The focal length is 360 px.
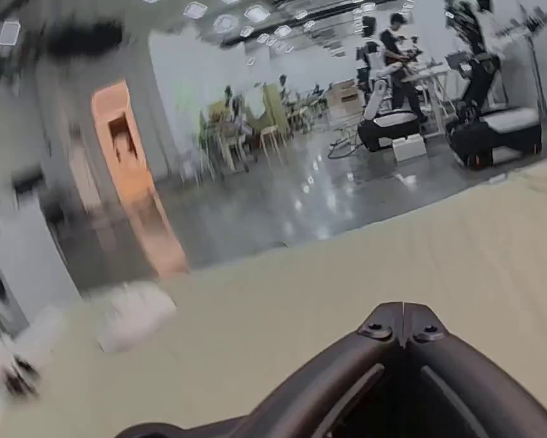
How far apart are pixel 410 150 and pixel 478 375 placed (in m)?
3.442

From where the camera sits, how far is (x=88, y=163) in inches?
284.30

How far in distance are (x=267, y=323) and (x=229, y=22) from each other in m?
7.071

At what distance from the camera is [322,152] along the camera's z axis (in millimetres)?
4979

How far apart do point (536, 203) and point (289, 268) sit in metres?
0.616

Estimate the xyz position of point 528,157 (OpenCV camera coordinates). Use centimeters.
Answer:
(177.5, -39.4, 206.6)

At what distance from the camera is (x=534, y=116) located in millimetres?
1979

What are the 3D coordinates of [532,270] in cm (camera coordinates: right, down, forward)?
(41.3, 10.5, 48.8)

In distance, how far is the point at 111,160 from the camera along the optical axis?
23.917 feet

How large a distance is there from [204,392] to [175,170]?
7036mm

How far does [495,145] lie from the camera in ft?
6.832

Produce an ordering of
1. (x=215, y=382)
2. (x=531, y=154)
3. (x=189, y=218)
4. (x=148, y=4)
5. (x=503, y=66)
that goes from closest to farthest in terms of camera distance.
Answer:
(x=215, y=382) → (x=531, y=154) → (x=503, y=66) → (x=189, y=218) → (x=148, y=4)

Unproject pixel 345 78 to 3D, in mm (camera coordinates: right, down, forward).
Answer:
(1310, -2734, 6596)

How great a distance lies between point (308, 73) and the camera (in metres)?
6.634

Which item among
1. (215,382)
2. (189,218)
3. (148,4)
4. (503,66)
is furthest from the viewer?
(148,4)

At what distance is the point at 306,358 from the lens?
0.570 m

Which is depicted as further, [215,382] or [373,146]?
[373,146]

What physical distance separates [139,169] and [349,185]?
5413 mm

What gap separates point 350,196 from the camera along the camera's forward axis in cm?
294.4

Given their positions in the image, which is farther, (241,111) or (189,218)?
(241,111)

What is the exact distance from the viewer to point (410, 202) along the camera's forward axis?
2.295 m

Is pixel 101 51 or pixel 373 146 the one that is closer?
pixel 373 146

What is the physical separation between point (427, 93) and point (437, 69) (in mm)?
386
